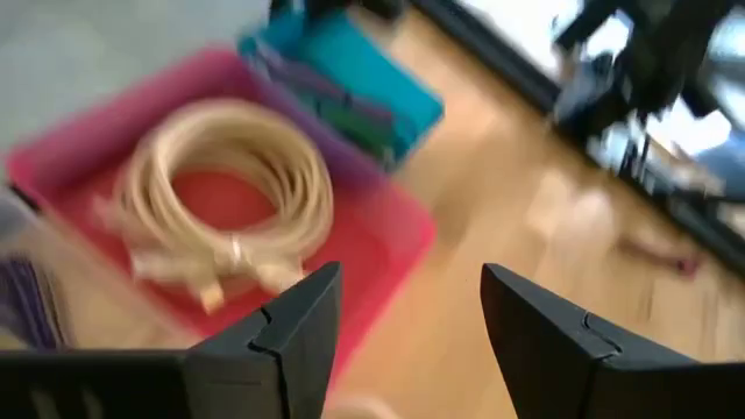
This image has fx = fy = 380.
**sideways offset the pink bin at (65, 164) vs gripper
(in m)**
About 0.236 meters to the left, I think.

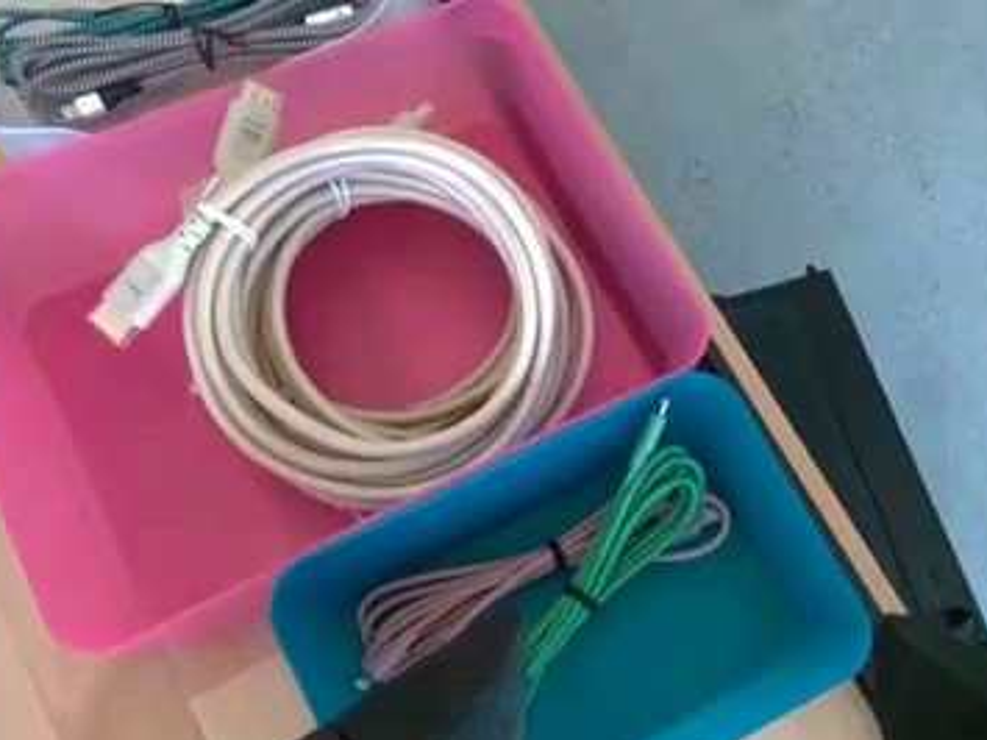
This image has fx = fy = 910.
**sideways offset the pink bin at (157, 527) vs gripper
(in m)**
About 0.205 meters to the left, I think.

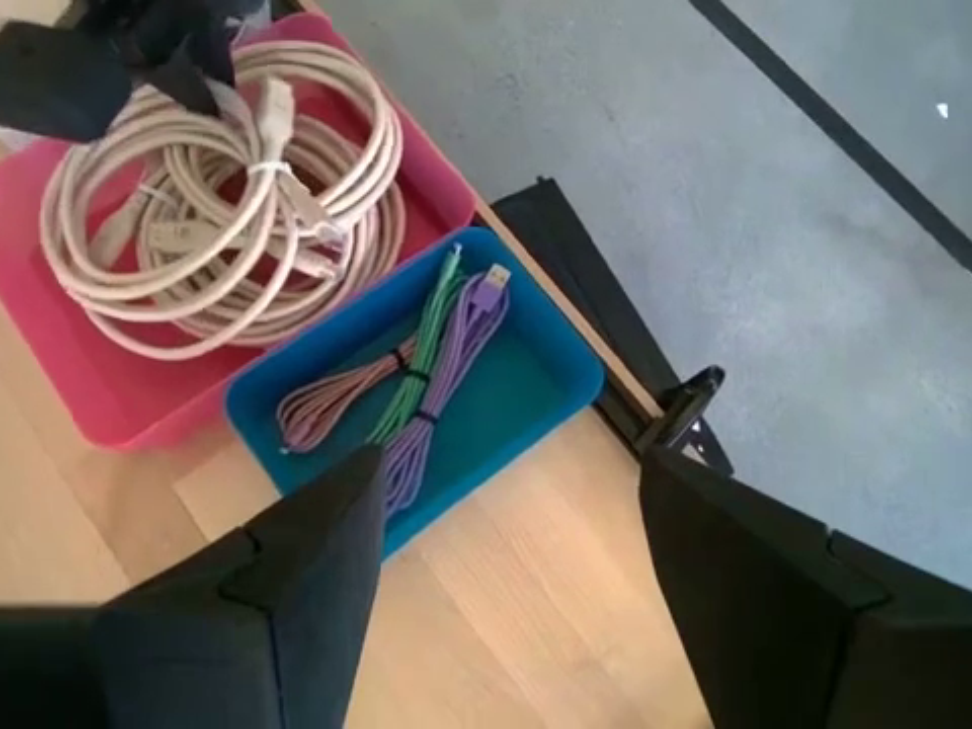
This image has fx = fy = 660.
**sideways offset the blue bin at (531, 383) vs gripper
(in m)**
About 0.036 meters to the right, I think.

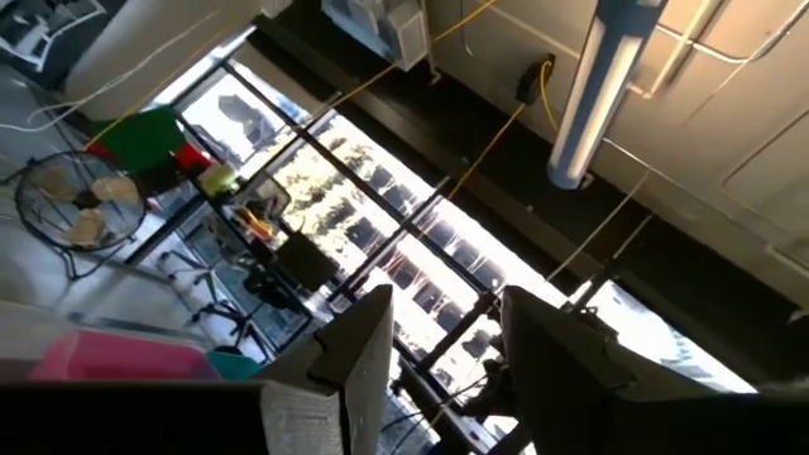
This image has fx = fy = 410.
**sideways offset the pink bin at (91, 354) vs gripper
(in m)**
About 0.306 meters to the left, I think.

